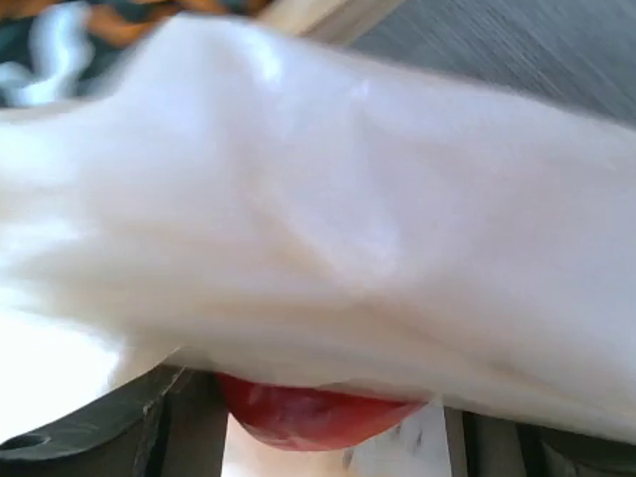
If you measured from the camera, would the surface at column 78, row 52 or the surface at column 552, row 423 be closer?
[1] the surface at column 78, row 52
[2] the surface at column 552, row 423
2

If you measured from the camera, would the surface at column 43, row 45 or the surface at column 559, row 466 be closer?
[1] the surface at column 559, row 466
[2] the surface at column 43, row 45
1

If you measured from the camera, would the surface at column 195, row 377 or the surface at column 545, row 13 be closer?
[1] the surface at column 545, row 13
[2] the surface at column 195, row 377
2

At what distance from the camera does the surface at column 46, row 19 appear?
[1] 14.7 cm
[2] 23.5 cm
2

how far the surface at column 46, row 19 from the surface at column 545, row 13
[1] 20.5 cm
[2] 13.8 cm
1

